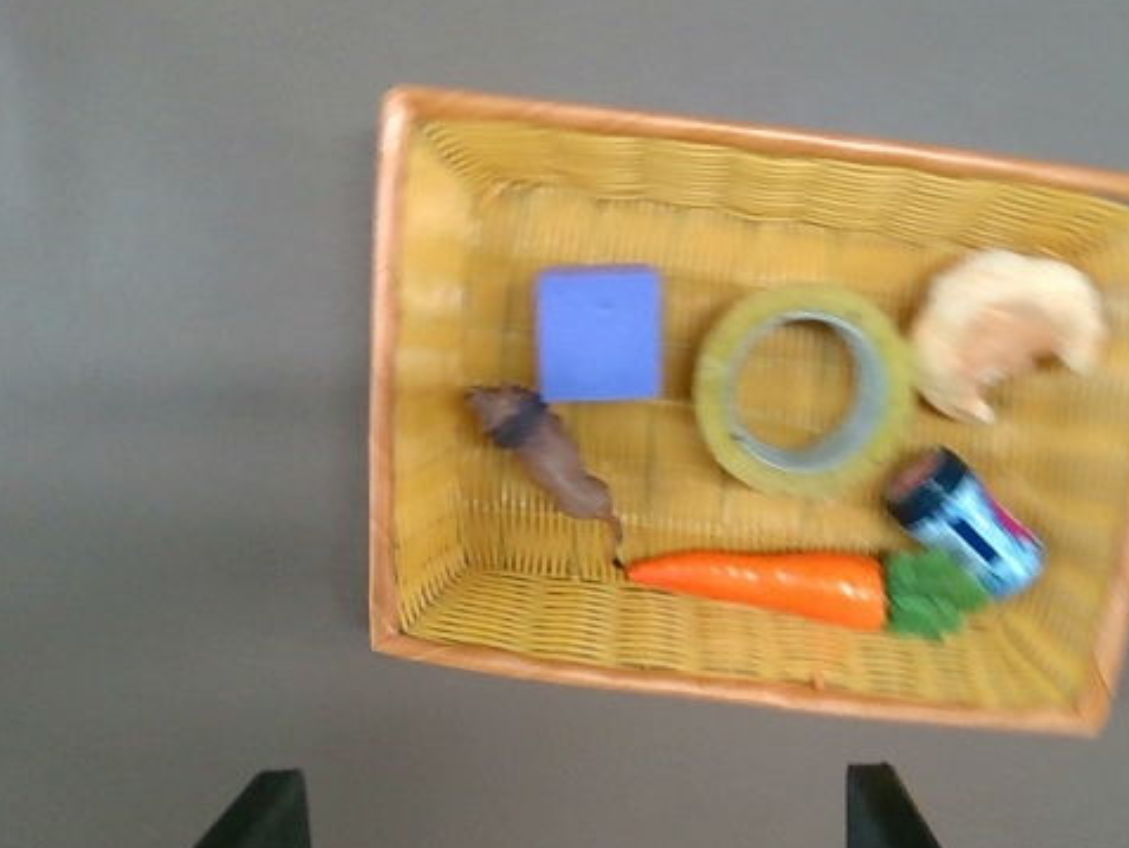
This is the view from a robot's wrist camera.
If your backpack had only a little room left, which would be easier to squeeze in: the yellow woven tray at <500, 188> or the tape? The tape
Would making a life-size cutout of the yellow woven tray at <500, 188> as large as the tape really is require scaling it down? Yes
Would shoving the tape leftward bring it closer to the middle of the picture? Yes
